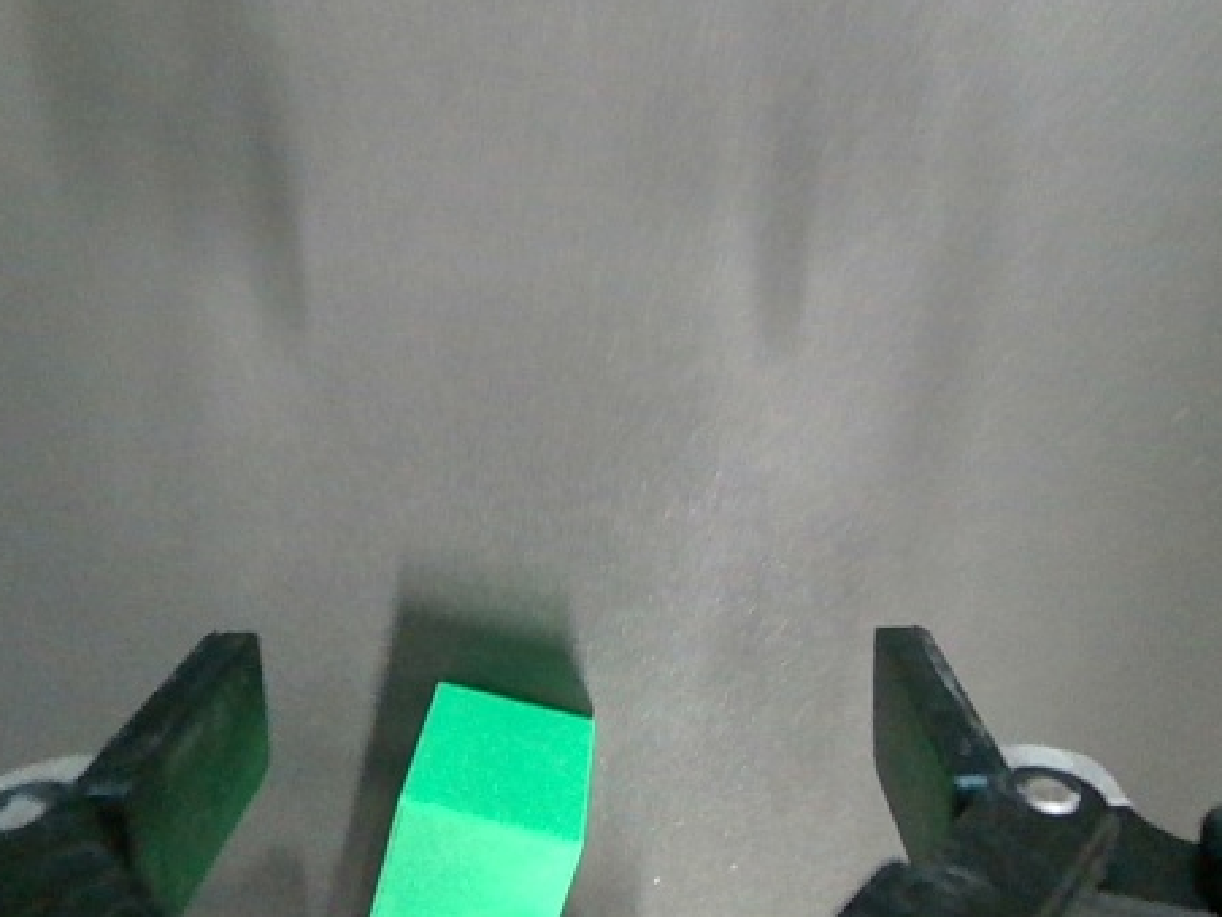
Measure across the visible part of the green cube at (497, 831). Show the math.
Actual size ≈ 3.5 cm
Opposite edges: (395, 806), (581, 853)
Size in pixels = √((581 - 395)² + (853 - 806)²) = 192 px
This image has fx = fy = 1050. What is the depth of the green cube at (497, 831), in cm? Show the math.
Depth = focal length × actual size / size in pixels = 1050 × 3.5 / 192 = 19.1 cm
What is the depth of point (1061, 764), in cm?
21.7
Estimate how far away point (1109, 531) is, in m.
0.211
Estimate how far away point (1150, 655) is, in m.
0.219
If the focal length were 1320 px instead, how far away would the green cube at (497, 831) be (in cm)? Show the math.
Depth = focal length × actual size / size in pixels = 1320 × 3.5 / 192 = 24.1 cm
